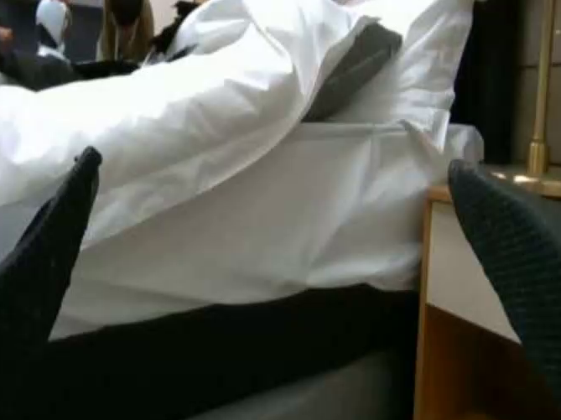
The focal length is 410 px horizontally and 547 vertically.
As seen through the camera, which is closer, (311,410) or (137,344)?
(137,344)

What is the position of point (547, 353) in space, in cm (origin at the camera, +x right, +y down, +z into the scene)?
(5.7, 2.3, 9.3)

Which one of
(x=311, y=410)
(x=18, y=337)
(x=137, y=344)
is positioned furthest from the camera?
(x=311, y=410)

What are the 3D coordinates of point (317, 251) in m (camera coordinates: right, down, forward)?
(0.055, 0.048, 0.652)

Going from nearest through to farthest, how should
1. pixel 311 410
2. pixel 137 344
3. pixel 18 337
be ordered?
pixel 18 337 < pixel 137 344 < pixel 311 410

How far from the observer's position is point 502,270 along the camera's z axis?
107 mm

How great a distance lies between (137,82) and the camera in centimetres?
48.9

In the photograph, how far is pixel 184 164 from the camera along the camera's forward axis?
487 millimetres

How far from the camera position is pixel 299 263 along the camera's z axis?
2.083ft

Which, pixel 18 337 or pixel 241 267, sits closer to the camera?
pixel 18 337

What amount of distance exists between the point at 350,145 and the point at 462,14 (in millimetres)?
370

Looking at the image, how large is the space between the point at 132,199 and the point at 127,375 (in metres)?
0.193

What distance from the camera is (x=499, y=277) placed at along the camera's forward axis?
108 millimetres

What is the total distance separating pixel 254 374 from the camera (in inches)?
25.45

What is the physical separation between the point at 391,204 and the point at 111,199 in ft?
1.573

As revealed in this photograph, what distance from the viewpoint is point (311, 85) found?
61.6 centimetres

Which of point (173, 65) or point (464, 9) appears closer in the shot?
point (173, 65)

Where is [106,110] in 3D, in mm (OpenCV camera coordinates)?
(-199, -85, 446)

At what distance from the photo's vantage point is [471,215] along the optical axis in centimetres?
11.8

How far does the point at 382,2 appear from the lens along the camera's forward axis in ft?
3.076

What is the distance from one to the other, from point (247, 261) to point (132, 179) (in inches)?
7.82

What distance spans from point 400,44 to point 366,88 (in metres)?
0.095

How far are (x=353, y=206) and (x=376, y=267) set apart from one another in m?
0.097
